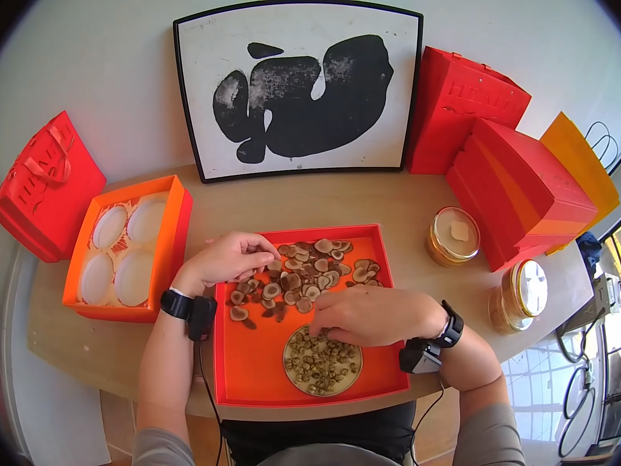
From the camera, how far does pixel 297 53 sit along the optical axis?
0.36m

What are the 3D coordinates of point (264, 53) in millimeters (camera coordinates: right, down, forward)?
(-89, -338, 349)

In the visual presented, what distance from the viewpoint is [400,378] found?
32.6 cm

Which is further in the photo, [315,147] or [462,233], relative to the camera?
[315,147]

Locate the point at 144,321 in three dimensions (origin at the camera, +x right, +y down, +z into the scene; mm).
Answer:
(-270, 140, 298)

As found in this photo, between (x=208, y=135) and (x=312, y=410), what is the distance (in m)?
0.55

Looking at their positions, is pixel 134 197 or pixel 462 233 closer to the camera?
pixel 462 233

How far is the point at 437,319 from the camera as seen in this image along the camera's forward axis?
22.3 centimetres

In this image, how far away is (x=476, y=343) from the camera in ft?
0.78

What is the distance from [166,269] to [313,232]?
0.937 feet

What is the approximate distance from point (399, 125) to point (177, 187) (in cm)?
50.3

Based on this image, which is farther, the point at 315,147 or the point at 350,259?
the point at 315,147

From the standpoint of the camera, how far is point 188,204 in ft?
1.63

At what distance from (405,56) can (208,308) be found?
22.71 inches

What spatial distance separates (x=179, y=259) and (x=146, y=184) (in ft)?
0.66

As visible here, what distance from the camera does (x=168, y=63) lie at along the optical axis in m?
0.32

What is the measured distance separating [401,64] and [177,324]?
0.62 metres

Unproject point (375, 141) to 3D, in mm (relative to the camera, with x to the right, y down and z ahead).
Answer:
(147, -209, 504)

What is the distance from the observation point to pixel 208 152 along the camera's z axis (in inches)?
19.03

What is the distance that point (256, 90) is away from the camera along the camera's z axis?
15.81 inches

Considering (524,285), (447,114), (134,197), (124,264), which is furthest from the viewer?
(134,197)

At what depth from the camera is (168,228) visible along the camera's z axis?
1.298 ft

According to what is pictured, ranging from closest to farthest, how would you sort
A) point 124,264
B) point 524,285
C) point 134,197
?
1. point 524,285
2. point 124,264
3. point 134,197
